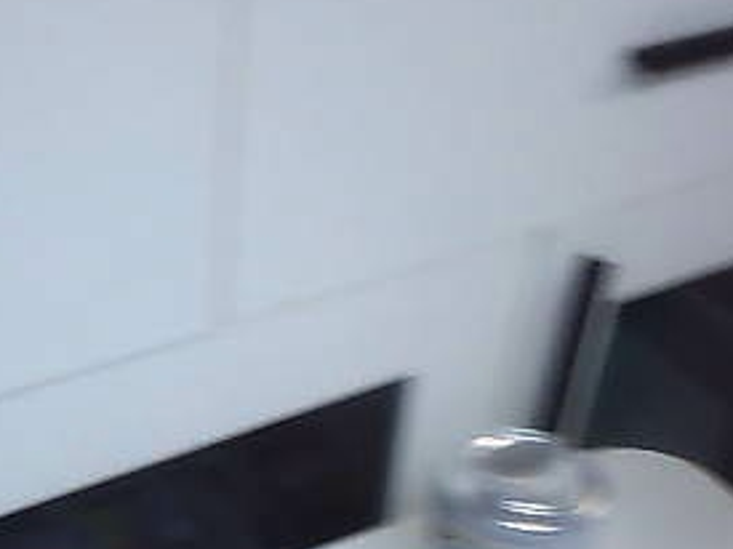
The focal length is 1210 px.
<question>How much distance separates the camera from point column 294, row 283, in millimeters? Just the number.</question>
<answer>575</answer>
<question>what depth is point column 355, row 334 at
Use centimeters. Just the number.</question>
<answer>62.1</answer>
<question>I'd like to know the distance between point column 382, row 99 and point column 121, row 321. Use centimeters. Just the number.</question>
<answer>15.2</answer>
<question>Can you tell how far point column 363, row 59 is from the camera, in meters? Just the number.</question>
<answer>0.530</answer>
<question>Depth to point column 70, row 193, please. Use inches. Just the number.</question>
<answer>18.6</answer>
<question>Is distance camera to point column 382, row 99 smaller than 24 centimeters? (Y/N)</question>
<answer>N.</answer>
